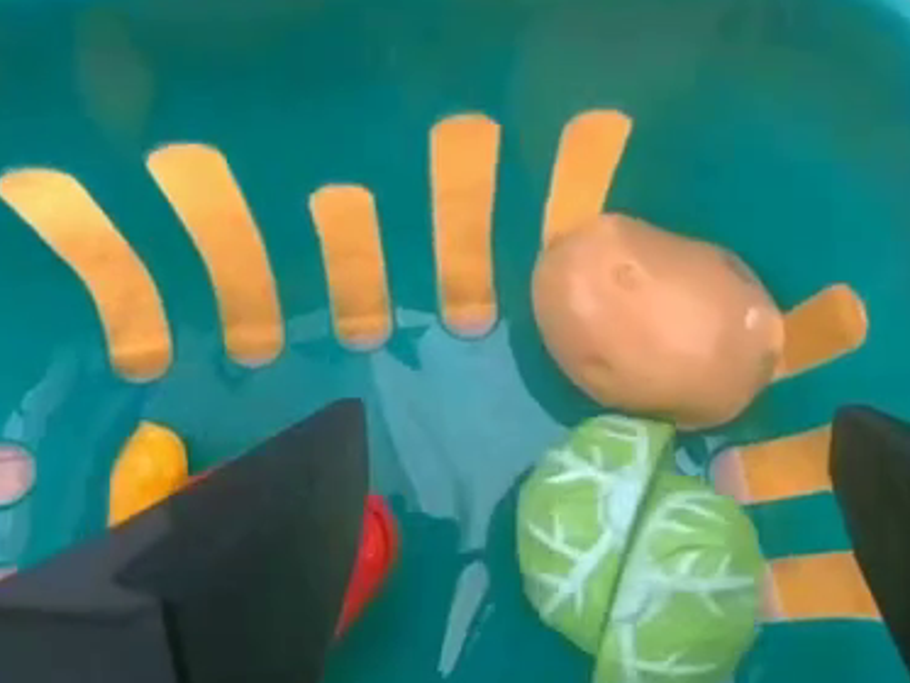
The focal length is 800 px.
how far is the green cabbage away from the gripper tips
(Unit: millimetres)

61

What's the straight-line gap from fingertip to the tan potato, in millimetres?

69

